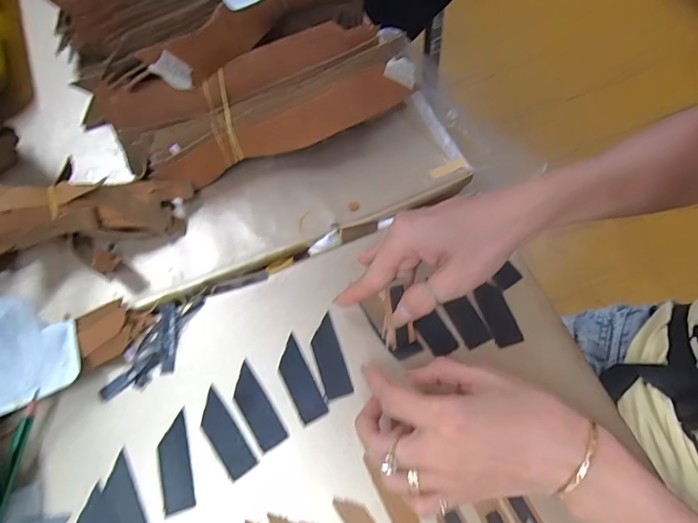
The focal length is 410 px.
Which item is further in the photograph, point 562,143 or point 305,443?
point 562,143

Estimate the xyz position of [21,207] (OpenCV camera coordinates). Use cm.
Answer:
(-24.0, -4.0, 29.5)

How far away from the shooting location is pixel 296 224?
36.5 centimetres

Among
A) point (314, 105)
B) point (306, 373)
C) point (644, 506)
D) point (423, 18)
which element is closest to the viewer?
point (644, 506)

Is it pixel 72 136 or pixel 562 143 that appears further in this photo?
pixel 562 143

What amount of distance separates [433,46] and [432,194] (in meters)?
0.706

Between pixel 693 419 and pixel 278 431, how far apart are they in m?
0.316

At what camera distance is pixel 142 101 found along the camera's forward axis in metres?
0.337

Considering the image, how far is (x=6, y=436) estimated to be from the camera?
284 mm

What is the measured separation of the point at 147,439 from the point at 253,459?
3.11 inches

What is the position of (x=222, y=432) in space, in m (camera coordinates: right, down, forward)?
(-0.093, 0.125, 0.296)

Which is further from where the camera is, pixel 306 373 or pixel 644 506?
pixel 306 373

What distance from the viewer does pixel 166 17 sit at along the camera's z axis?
13.42 inches

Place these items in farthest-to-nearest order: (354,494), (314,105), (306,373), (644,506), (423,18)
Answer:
1. (423,18)
2. (314,105)
3. (306,373)
4. (354,494)
5. (644,506)

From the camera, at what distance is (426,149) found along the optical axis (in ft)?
1.320

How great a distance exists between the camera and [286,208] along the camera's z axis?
368 mm

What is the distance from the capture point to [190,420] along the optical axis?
298 millimetres

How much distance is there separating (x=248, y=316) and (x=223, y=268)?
50 mm

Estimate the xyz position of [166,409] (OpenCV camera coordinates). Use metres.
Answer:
(-0.135, 0.110, 0.299)

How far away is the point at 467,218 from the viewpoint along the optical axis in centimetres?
26.3

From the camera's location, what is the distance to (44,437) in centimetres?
29.2

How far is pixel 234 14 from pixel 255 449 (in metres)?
0.353

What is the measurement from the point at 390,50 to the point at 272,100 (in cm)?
11.4
